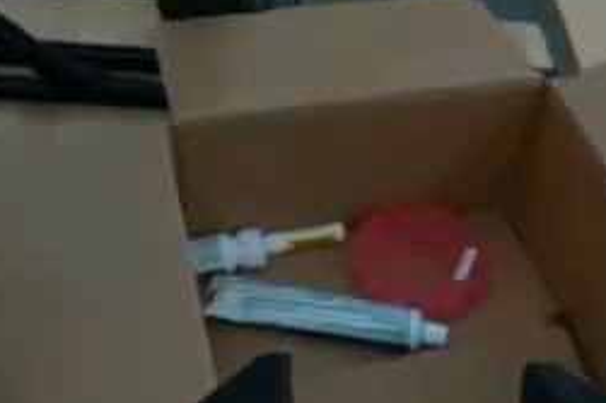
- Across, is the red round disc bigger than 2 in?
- yes
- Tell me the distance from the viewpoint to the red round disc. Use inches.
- approx. 27.0 in
